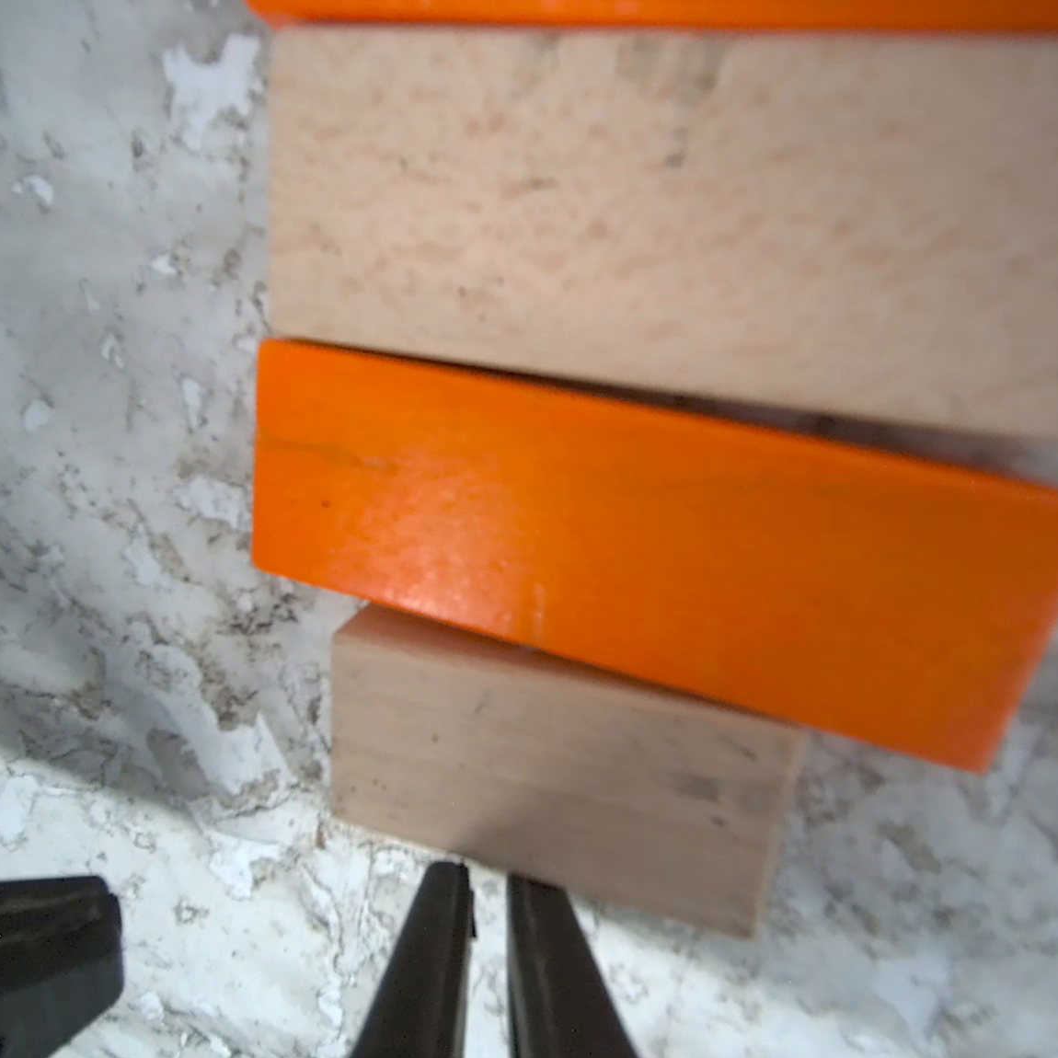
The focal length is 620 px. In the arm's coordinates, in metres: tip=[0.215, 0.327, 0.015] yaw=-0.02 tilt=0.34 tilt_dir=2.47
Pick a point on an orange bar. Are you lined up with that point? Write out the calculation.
Orange bar: pixel (663, 556)
Going straight down, the gripper lands at: (490, 857)
Error right in the image: about 0.023 m
Error up in the image: about 0.055 m
Image right, in the arm's axes = (cos(yaw), sin(yaw)) = (cos(-0.02), sin(-0.02)) = (1.000, -0.020)
Image up, in the arm's axes = (-sin(yaw), cos(yaw)) = (0.020, 1.000)
Move = error right * image right + error up * image up = 0.023 * (1.000, -0.020) + 0.055 * (0.020, 1.000) = (0.024, 0.055) m
New position = tip + move = (0.215, 0.327) + (0.024, 0.055) = (0.239, 0.382) m
Length of the move = sqrt(0.024^2 + 0.055^2) = 0.060 m
Lined up (within 0.02 m)? 0.060 >= 0.02, so no
